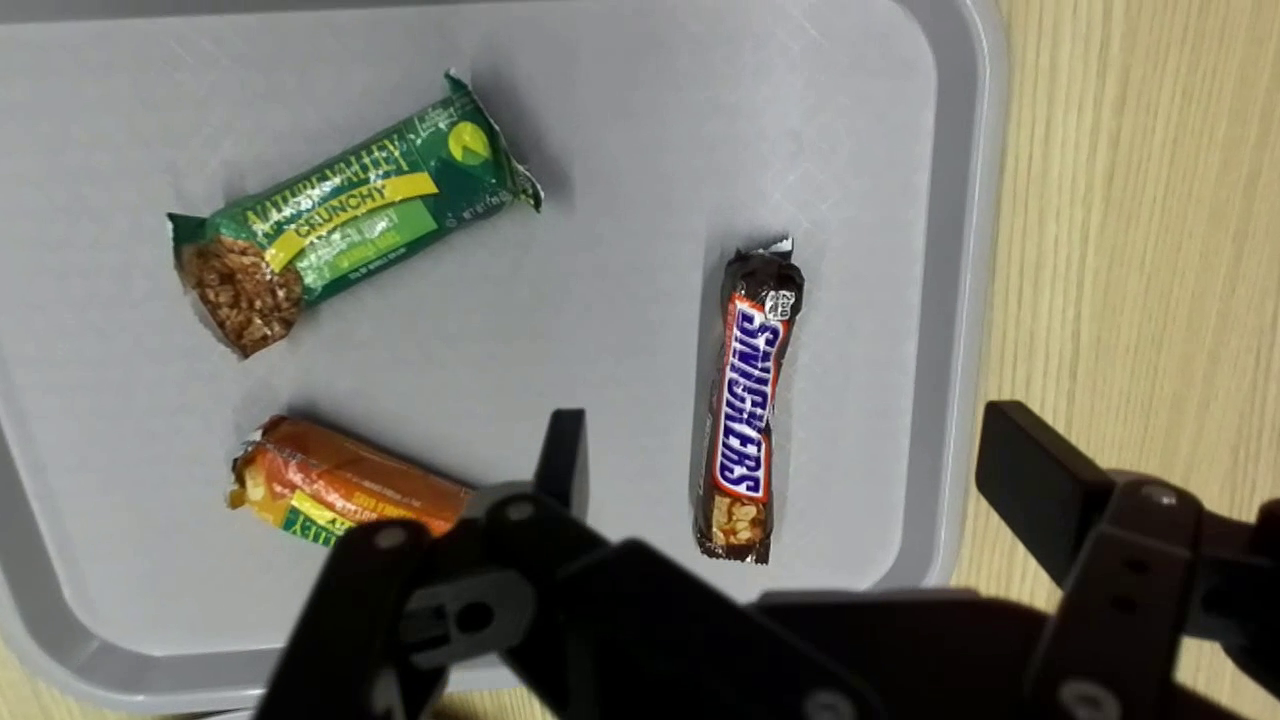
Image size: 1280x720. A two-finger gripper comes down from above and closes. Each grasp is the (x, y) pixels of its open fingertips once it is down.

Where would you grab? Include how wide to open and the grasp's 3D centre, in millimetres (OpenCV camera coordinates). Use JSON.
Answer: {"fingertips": [[311, 133], [408, 289]], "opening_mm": 63, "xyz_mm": [-104, -55, 270]}

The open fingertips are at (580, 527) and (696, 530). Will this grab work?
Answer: No

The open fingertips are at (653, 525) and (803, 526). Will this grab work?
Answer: No

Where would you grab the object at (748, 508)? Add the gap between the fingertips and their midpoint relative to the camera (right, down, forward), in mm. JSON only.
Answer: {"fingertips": [[679, 403], [788, 405]], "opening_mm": 45, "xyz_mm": [37, 17, 304]}

